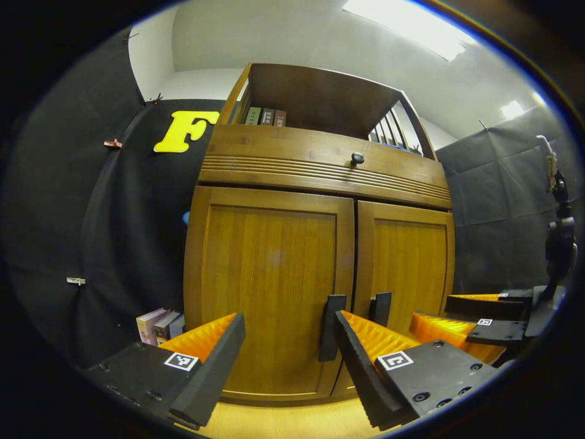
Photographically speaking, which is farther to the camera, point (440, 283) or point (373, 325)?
point (440, 283)

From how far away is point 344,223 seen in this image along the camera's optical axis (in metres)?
0.330

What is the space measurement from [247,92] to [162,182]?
1.777ft

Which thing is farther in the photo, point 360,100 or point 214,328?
point 360,100

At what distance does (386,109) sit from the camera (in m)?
0.646

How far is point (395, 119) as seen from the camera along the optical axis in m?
0.605

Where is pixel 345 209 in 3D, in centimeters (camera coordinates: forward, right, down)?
(33.6, 9.3, -2.0)

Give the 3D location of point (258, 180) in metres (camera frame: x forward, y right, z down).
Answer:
(0.325, -0.059, -0.076)

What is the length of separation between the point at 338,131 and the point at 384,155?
570mm

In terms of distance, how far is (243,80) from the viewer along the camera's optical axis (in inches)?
17.51

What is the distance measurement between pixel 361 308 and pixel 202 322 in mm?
276

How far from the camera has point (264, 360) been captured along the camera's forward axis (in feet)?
0.856

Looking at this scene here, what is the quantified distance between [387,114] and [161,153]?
1.053 m

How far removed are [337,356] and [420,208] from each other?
378mm

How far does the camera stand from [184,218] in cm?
70.0

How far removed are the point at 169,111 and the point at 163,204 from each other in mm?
640

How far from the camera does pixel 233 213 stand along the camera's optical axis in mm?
309

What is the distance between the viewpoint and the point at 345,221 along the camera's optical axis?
33.1 cm

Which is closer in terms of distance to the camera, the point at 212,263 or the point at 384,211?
the point at 212,263

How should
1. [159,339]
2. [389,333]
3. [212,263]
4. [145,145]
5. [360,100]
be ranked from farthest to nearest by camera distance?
[145,145] > [360,100] > [159,339] > [212,263] > [389,333]

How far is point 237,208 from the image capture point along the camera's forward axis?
0.312 m

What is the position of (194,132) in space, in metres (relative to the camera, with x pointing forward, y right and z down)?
(0.785, -0.478, -0.493)

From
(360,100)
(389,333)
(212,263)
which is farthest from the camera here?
(360,100)
